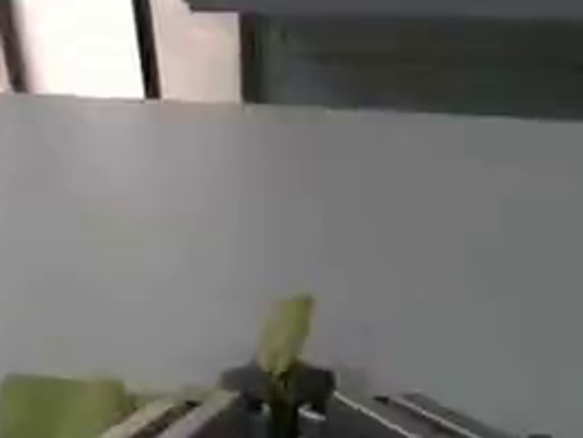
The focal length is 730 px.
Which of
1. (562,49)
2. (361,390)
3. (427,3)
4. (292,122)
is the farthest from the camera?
(562,49)

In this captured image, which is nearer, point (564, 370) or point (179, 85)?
point (564, 370)

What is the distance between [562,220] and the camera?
0.310 meters

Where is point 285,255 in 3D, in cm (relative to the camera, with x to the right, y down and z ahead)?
(-0.3, 1.5, 29.3)

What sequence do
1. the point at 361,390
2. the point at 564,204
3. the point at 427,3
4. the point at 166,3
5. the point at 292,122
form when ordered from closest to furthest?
the point at 361,390 → the point at 564,204 → the point at 292,122 → the point at 427,3 → the point at 166,3

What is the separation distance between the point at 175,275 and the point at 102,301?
3.0 centimetres

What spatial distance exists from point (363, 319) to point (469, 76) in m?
1.081

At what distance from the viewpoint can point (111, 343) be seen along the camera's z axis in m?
0.250

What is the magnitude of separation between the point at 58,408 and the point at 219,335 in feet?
0.197

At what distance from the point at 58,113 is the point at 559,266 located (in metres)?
0.294

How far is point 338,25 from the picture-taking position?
1278 millimetres

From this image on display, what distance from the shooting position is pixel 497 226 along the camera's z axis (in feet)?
1.005

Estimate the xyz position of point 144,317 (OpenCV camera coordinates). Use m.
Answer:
(-0.053, 0.035, 0.262)

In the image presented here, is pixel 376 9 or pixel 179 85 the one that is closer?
pixel 376 9

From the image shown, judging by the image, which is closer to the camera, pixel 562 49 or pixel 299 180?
pixel 299 180

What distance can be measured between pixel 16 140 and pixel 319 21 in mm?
952

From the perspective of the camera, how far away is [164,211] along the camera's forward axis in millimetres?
327

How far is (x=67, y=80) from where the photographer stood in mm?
1777

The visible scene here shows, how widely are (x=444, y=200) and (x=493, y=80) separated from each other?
0.998 metres

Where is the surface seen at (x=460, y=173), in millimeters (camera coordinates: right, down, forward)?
(79, -21, 348)

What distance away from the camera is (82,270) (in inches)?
11.35

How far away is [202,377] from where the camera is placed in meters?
0.234

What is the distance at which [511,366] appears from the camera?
0.235 metres
